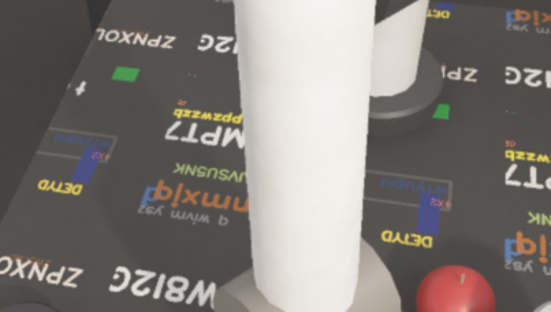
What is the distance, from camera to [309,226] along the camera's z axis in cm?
48.2

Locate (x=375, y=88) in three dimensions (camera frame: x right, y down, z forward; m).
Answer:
(0.102, -0.070, 0.905)

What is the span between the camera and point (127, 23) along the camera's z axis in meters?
1.053

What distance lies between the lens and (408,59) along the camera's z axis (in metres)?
0.887

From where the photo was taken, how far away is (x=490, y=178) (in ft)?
2.895

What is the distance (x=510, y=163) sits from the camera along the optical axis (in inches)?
35.31

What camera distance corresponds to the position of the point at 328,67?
40.7cm

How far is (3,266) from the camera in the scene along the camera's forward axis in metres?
0.799

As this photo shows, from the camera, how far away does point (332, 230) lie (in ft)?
1.609

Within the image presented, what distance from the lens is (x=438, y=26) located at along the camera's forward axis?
1.048m
